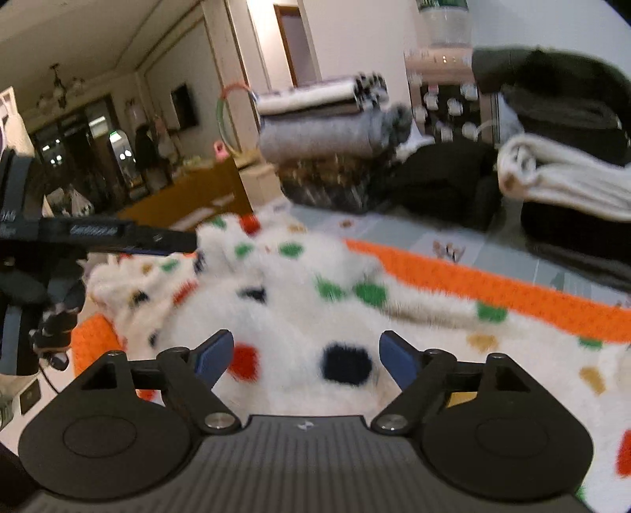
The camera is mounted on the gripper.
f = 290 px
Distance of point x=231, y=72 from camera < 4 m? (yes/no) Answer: yes
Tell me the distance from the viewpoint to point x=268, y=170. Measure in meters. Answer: ~2.87 m
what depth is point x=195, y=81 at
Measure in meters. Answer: ~3.10 m
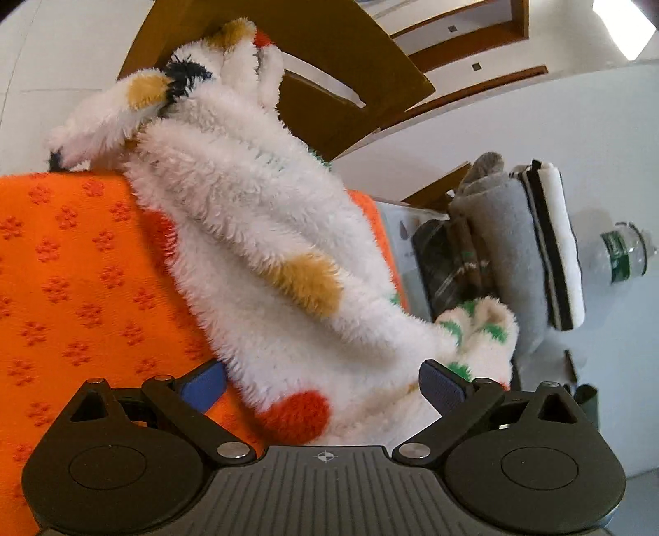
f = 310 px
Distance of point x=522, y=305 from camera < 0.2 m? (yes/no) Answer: no
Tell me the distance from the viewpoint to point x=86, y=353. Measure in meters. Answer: ~0.10 m
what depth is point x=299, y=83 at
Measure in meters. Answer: ~0.32 m
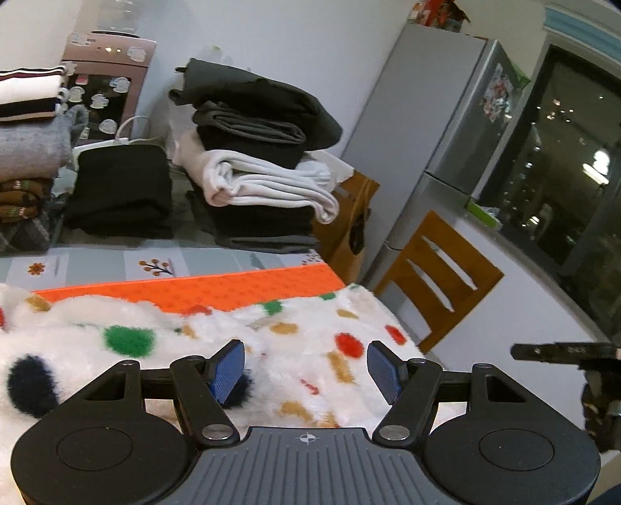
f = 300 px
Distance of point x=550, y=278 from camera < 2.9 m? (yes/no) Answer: yes
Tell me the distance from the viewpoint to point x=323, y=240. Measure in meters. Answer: ~1.24 m
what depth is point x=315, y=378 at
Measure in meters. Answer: ~0.26 m
